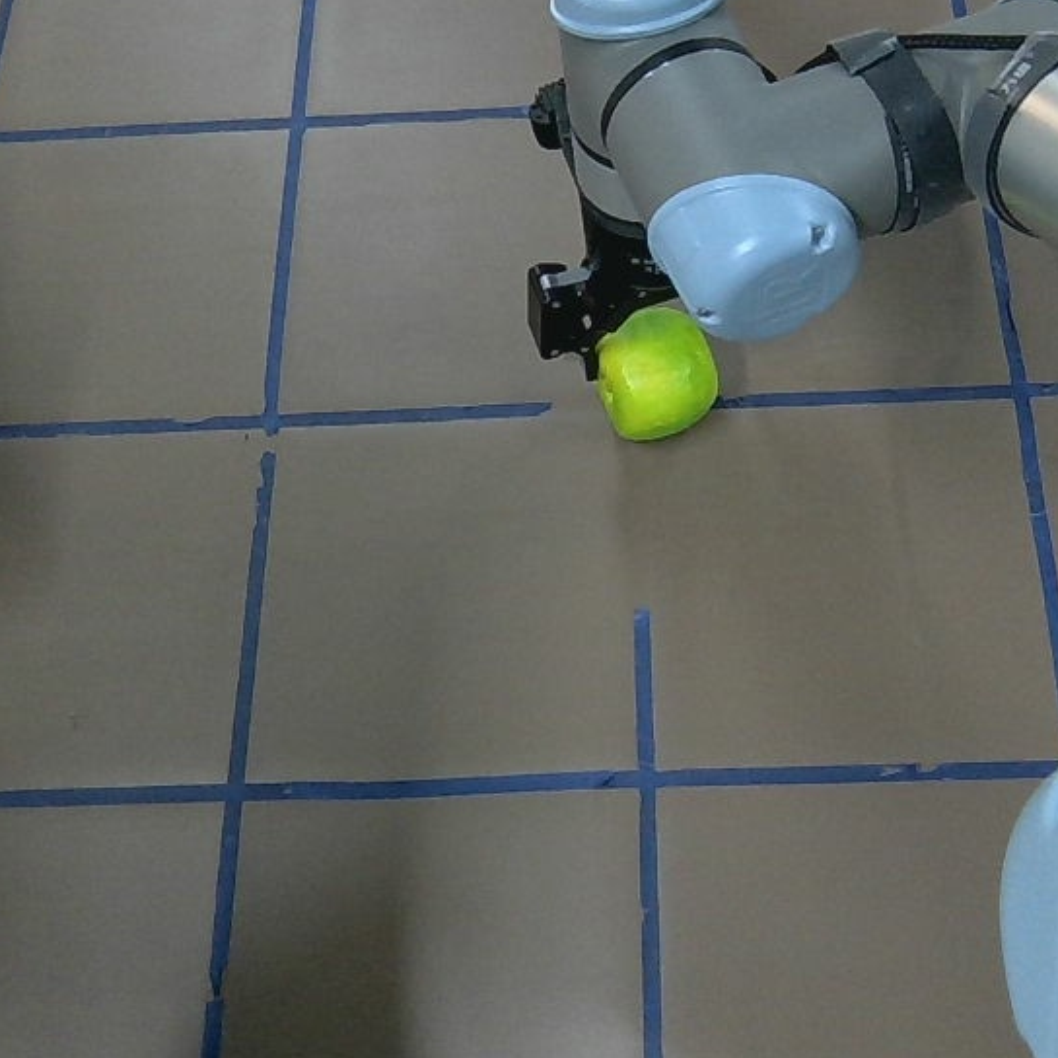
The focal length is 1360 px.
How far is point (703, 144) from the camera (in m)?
0.543
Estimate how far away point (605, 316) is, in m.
0.803
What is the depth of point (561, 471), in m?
0.867
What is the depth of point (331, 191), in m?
0.967
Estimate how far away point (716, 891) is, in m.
0.757
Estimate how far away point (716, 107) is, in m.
0.549
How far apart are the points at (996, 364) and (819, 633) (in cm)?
21.7
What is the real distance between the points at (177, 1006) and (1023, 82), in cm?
64.3
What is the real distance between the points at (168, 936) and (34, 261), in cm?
47.0
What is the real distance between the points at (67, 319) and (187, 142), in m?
0.159
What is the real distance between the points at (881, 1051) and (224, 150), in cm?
73.2
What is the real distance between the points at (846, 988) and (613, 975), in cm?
12.7
